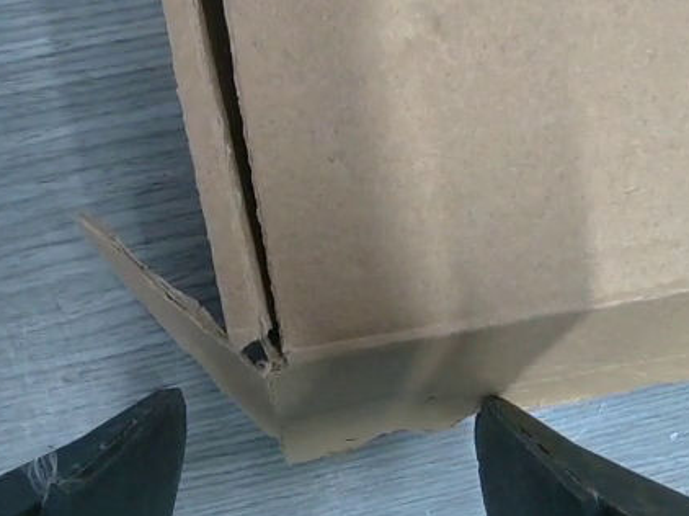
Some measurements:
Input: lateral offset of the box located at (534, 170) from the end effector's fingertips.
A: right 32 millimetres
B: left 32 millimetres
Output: A
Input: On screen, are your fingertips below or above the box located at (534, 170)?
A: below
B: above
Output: A
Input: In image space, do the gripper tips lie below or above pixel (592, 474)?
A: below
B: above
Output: B
